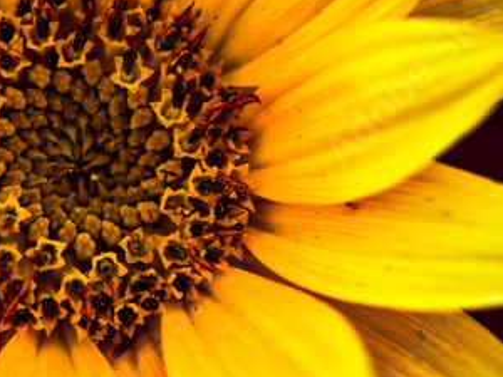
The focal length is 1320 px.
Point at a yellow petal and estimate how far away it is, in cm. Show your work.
Pixel: (264, 347)
Endpoints: (163, 334), (368, 362)
Apparent span = √((368 − 163)² + (362 − 334)²) = 207 px
Actual span ≈ 1.6 cm
Depth = focal length × actual span ÷ apparent span = 1320 × 1.6 ÷ 207 = 10.2 cm
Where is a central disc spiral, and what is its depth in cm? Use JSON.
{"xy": [79, 161], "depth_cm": 12.1}
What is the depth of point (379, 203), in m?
0.106
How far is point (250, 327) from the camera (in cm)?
10.8
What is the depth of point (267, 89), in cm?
11.4
